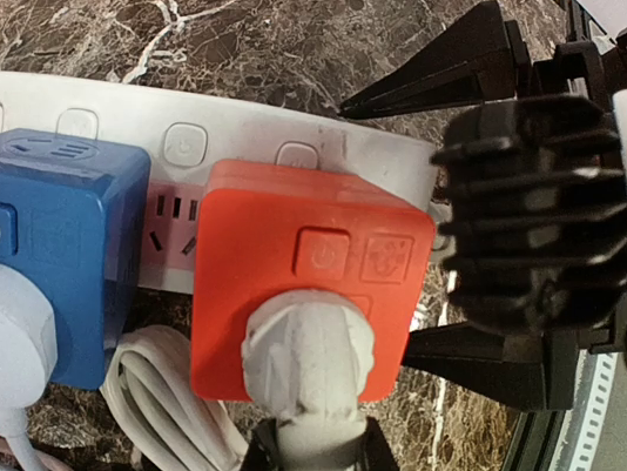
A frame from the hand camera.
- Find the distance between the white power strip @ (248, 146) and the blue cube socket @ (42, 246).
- Roughly 8.0 centimeters.
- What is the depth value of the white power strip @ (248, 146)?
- Roughly 14.0 centimeters.
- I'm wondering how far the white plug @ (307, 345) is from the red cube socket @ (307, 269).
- Roughly 1.9 centimeters.
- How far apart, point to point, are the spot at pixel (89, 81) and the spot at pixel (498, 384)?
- Roughly 17.9 centimeters.
